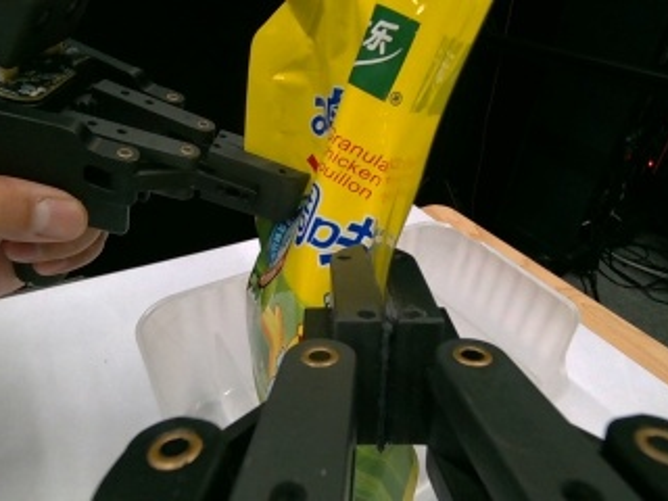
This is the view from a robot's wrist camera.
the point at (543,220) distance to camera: 1507 millimeters
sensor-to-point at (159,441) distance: 55 millimeters
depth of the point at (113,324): 360 millimeters
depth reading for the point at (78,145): 145 millimeters
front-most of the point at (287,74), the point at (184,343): the point at (287,74)
